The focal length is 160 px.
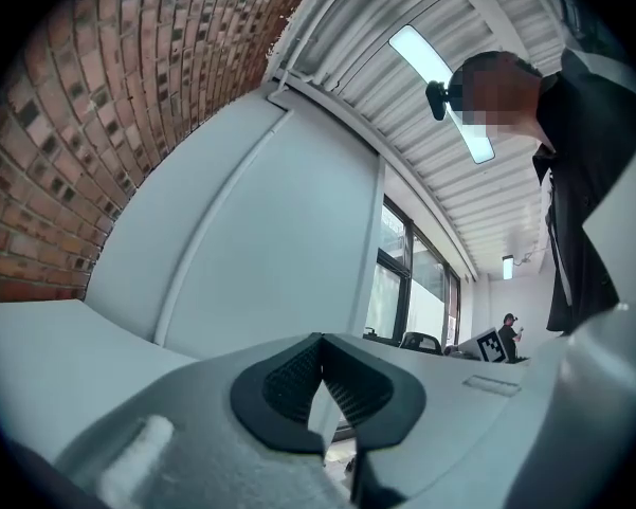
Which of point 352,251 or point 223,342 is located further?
point 352,251

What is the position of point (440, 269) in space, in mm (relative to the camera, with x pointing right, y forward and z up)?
(2372, 2653, -282)

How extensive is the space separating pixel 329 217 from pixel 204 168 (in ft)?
2.409

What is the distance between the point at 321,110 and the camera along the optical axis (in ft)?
4.019

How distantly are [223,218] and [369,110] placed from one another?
170.8 centimetres

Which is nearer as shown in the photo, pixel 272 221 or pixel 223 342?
pixel 223 342

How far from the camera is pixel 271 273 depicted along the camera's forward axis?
0.720 m

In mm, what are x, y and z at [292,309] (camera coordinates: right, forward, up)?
(-121, 734, -262)

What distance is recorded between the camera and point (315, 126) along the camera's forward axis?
111.9 centimetres

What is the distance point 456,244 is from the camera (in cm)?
231.0

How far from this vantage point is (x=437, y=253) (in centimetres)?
252.7

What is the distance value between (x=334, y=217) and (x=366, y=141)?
115.0 centimetres

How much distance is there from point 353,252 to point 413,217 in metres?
1.601

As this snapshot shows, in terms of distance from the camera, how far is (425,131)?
1237 mm

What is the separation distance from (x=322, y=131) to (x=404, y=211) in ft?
4.904

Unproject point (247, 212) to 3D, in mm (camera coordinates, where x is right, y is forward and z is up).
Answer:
(-338, 716, 203)

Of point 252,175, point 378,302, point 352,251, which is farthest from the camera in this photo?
point 378,302

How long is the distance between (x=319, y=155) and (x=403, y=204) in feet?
4.635

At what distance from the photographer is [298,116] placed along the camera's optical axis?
3.428 feet

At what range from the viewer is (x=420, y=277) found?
6.884ft

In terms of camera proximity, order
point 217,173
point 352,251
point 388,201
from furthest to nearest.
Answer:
point 388,201, point 352,251, point 217,173

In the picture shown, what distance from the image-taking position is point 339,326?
0.846 m

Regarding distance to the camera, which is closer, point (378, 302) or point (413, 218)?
point (378, 302)
